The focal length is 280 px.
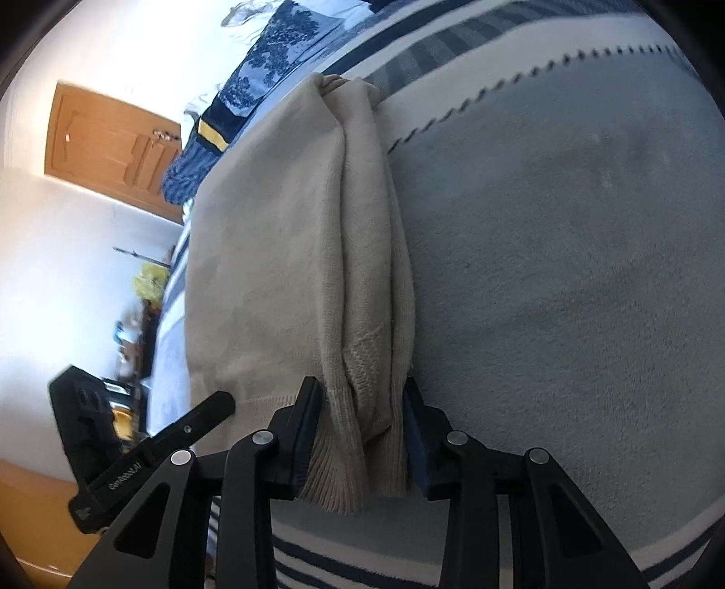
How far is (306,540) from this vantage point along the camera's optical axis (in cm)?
12.1

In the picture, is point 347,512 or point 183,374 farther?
point 183,374

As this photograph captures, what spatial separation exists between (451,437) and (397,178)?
13.3 centimetres

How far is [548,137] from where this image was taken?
86mm

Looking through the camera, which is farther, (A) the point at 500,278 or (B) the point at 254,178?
(B) the point at 254,178

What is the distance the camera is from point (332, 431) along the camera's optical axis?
110 mm

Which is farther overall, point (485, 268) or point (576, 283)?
point (485, 268)

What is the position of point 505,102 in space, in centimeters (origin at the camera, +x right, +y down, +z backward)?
(8.1, -11.5, -10.3)

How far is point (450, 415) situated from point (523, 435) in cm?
2.9

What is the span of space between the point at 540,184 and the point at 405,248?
0.069 meters

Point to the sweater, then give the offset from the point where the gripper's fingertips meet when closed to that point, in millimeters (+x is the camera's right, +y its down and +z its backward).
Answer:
(271, 253), offset (-55, -74, -40)

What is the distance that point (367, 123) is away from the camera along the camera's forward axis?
5.71 inches

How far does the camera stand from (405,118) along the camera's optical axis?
0.154 meters

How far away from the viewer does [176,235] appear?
2.174 meters

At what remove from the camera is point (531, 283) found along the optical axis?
8.6 cm

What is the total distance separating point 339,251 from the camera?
0.127m

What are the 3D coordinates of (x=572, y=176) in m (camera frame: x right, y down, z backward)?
(0.088, -0.055, -0.078)

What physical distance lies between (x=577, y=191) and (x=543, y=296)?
0.047m

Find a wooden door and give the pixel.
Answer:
(113, 150)
